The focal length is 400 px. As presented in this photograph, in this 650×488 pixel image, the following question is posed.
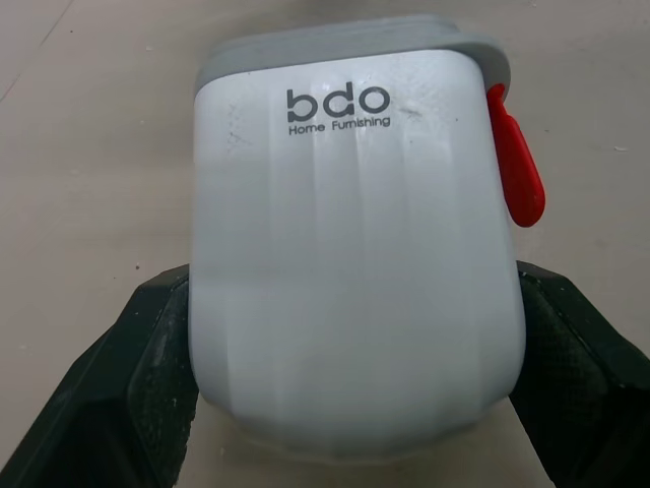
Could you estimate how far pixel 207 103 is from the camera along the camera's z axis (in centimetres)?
8.0

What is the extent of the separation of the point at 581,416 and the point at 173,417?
6.6 centimetres

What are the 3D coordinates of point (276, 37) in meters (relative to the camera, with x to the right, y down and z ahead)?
(-0.010, -0.042, 0.082)

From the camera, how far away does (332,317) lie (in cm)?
6.6

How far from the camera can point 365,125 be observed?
2.87 inches

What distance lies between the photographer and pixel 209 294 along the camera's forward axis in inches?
2.67

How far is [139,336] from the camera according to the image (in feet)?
0.206

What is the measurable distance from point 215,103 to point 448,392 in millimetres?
68

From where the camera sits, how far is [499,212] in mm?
72

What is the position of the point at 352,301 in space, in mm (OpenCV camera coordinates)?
(4, 10, 66)

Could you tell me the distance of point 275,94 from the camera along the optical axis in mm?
77

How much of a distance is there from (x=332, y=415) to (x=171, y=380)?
0.028m

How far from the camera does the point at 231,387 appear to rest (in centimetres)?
6.4

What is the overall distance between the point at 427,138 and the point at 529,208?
0.101 ft

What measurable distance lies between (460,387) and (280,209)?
0.137 feet

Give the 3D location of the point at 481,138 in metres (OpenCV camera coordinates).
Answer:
(0.029, -0.020, 0.075)

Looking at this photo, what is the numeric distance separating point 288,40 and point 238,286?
0.051 m

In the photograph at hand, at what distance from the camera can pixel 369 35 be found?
0.264 ft
